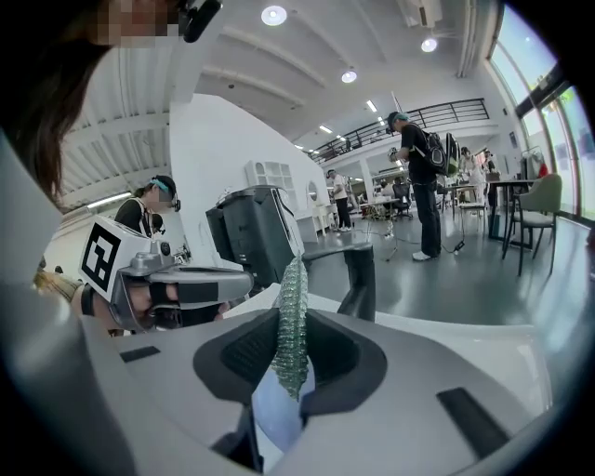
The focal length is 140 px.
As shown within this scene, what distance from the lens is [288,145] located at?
3.112m

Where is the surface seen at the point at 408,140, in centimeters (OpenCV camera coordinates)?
(101.6, -89.2, 89.2)

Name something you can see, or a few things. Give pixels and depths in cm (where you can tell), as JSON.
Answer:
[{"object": "scrubber", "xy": [293, 326], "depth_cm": 8.2}, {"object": "plate", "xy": [277, 414]}]

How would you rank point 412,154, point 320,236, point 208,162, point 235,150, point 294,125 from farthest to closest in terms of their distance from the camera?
point 294,125 > point 320,236 > point 235,150 > point 208,162 > point 412,154

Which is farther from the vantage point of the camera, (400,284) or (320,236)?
(320,236)

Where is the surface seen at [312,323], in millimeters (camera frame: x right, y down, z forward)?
(11, 53, 81)

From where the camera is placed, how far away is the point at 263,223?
116.9cm

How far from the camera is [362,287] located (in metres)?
0.180

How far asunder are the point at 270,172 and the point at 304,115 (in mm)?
4939

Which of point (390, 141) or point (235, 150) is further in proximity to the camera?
point (390, 141)

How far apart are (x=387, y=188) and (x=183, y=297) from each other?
4191 mm

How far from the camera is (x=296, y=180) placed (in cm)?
318.6

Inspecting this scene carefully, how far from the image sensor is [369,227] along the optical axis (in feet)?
10.240

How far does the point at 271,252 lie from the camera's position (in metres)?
1.209

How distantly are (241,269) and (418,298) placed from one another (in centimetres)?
117.7

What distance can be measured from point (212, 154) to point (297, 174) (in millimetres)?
1975

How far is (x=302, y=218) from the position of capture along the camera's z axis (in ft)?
8.420

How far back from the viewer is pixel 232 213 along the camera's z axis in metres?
1.212
